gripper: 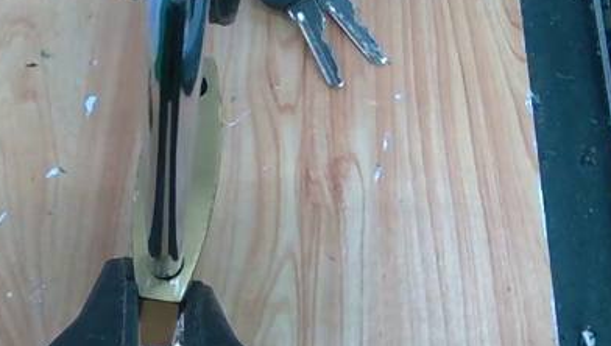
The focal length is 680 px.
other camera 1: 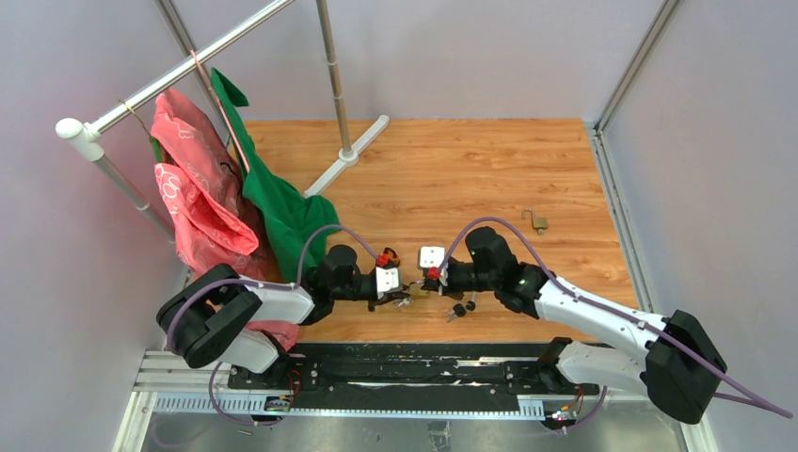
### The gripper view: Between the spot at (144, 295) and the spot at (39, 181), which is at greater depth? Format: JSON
{"value": "spot at (39, 181)"}

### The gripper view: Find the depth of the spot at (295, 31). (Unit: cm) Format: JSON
{"value_cm": 22.8}

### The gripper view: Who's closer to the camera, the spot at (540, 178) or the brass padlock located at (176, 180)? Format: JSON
{"value": "brass padlock located at (176, 180)"}

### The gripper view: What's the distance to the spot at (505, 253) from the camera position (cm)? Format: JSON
{"value_cm": 20.2}

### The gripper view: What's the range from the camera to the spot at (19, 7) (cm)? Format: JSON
{"value_cm": 22.6}

